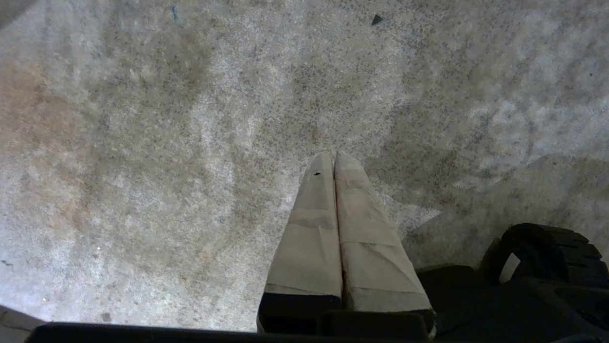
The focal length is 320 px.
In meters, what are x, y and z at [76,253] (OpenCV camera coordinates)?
(-0.384, 0.137, 0.522)

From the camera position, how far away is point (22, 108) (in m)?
0.445

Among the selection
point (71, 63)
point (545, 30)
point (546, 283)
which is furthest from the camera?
point (71, 63)

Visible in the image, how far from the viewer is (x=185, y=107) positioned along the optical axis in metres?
0.434

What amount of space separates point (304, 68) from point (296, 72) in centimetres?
1.2

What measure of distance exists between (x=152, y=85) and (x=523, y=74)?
1.593ft

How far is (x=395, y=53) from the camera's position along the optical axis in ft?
1.322

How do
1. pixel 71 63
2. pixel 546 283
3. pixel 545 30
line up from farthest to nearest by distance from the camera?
pixel 71 63 > pixel 545 30 > pixel 546 283

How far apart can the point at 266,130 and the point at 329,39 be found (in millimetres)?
144

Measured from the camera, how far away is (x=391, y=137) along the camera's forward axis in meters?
0.440

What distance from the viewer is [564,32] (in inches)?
15.29

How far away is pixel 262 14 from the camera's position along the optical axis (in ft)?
1.288

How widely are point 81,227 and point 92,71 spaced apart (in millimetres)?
252

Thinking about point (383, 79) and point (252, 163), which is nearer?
point (383, 79)

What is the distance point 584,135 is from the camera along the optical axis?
43.0 centimetres

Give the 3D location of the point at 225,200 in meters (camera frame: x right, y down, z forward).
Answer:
(-0.121, 0.045, 0.479)

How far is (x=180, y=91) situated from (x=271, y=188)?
0.601 feet

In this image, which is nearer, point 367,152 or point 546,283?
point 546,283

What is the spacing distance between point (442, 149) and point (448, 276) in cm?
18.5

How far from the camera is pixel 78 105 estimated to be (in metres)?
0.439

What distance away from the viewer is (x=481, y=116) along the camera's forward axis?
0.426 m

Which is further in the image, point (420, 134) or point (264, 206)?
point (264, 206)

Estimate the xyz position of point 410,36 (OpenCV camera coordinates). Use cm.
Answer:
(13.2, -16.8, 39.5)
